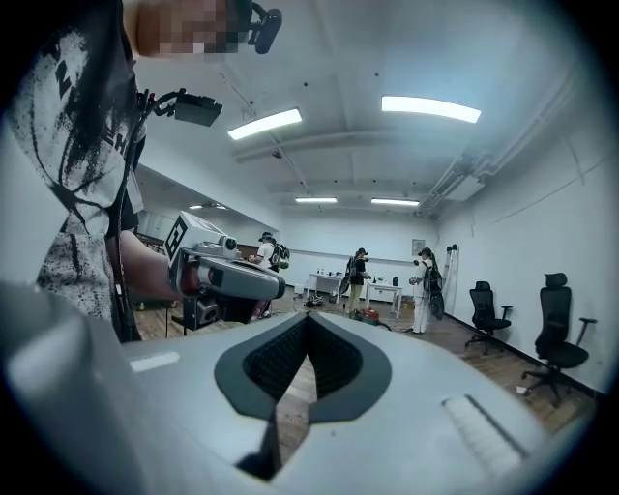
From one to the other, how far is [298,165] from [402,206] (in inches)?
136.67

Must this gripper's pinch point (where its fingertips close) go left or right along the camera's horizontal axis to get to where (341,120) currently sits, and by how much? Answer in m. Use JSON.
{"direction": "right", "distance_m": 0.596}

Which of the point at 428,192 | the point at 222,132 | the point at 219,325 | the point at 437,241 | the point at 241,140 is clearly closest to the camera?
the point at 219,325

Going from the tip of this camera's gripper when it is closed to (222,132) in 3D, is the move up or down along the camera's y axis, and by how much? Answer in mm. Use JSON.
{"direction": "up", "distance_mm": 2476}

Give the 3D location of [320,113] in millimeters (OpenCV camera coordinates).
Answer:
(203, -2285, 2068)

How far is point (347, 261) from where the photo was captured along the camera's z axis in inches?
190.61

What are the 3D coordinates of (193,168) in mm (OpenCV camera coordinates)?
(-2411, -1556, 2384)

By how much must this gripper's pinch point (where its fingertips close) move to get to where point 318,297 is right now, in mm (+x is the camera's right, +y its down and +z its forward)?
(262, 1401, 3638)

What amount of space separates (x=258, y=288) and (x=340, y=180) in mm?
4283

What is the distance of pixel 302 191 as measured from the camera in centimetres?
460.5

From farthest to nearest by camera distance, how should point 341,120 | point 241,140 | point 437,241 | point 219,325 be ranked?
point 437,241, point 241,140, point 341,120, point 219,325

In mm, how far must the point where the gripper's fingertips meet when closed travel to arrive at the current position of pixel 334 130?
3221

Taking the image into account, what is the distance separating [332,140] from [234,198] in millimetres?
2776

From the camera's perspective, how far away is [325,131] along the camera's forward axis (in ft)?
7.999

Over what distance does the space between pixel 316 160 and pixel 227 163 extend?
2248mm

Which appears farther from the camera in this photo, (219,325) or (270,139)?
(270,139)

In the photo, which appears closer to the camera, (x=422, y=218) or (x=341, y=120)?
(x=341, y=120)

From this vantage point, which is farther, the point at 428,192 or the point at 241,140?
the point at 428,192

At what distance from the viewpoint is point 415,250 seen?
4177 millimetres

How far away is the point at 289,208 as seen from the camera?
226.75 inches

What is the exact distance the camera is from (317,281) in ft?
15.782

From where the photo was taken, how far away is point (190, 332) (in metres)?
1.341

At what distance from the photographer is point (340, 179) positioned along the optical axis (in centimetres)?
384.8

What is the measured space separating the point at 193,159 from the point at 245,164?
60.07 inches

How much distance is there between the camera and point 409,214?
4.346 meters

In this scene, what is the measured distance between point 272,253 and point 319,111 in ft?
8.618

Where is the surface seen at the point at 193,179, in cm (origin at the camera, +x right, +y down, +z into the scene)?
(-240.8, -133.2, 243.6)
